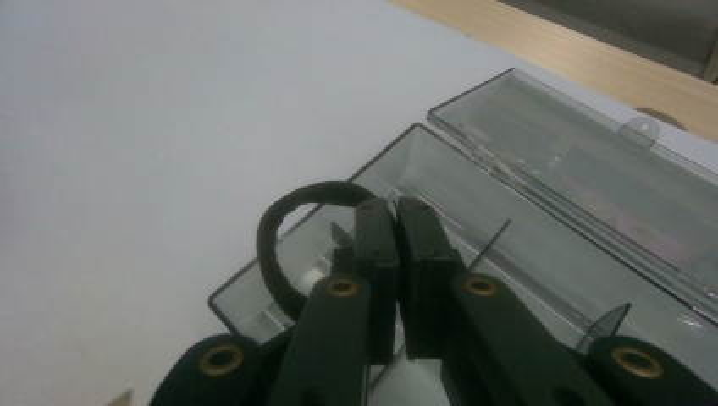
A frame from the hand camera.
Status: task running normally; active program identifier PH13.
Prompt: From the viewpoint of this shot, is point 49,361 under 0.4 m away? Yes or no?
Response: Yes

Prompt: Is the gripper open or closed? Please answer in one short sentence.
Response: The gripper is closed or very nearly closed.

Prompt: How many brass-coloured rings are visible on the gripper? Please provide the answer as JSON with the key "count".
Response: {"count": 4}

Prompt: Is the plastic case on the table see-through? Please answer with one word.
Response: Yes

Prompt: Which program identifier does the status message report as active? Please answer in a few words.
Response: Program identifier PH13

